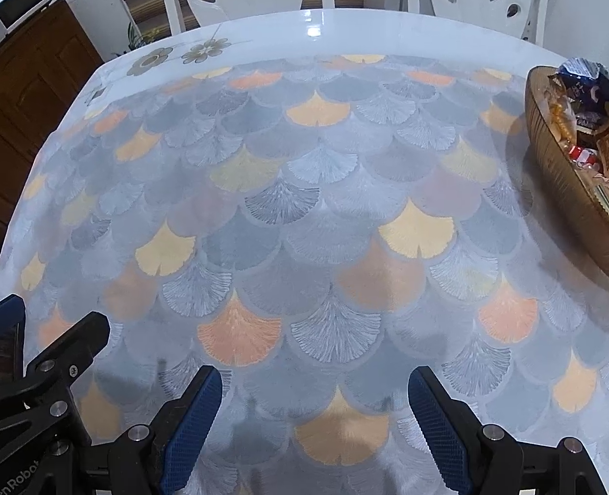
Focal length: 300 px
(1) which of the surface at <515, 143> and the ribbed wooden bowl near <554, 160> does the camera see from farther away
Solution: The surface at <515, 143> is the more distant one.
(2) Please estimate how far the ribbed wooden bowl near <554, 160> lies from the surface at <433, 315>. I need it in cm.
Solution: My estimate is 15.4 cm.
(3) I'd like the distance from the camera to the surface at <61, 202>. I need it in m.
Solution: About 0.268 m.
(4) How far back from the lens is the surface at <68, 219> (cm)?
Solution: Maybe 25.5 cm.
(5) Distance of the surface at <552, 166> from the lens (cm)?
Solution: The depth is 16.7 cm.
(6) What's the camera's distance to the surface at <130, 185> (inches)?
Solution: Somewhere near 10.2 in.
